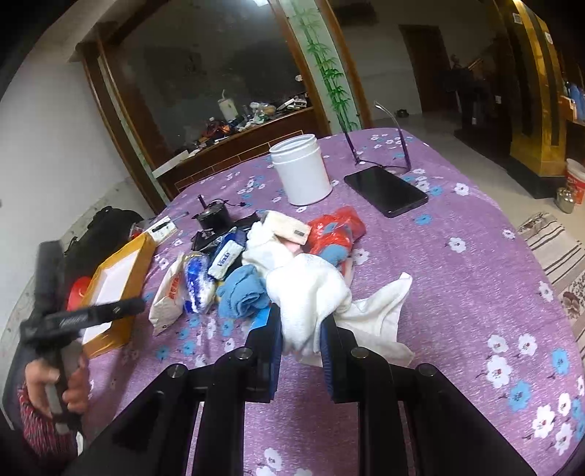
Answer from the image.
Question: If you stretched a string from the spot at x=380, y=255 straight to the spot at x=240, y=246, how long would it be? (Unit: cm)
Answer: 15.9 centimetres.

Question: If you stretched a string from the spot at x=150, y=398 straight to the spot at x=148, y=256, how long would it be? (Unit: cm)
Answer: 48.8 centimetres.

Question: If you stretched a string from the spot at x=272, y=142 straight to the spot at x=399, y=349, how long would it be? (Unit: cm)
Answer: 127.8 centimetres.

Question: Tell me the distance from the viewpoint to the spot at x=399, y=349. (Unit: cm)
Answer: 11.8 centimetres.

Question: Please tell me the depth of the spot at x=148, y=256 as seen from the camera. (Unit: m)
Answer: 0.435 metres.

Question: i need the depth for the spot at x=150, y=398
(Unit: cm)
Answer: 4.8 centimetres.

